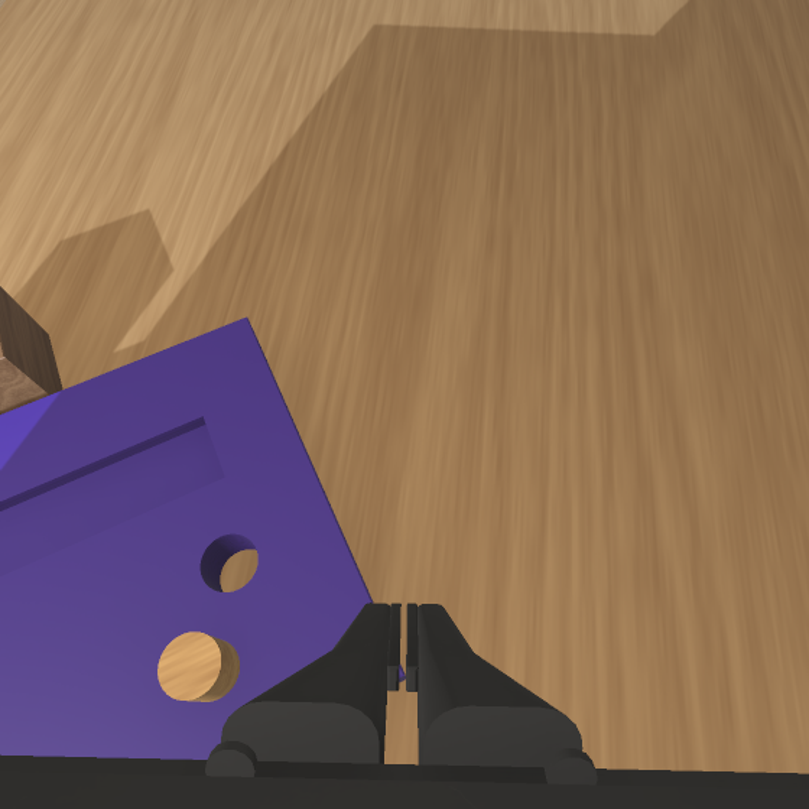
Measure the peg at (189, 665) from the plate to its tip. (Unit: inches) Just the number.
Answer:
0.7
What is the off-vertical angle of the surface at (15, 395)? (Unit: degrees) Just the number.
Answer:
0
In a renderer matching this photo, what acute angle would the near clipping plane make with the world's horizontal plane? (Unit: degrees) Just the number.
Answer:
27
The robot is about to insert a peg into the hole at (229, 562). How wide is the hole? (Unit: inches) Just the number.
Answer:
0.7
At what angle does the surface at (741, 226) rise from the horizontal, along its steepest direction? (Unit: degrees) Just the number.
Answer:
0
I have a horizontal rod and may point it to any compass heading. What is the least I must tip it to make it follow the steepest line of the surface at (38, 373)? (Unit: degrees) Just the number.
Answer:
90
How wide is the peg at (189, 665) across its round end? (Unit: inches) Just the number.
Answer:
0.6
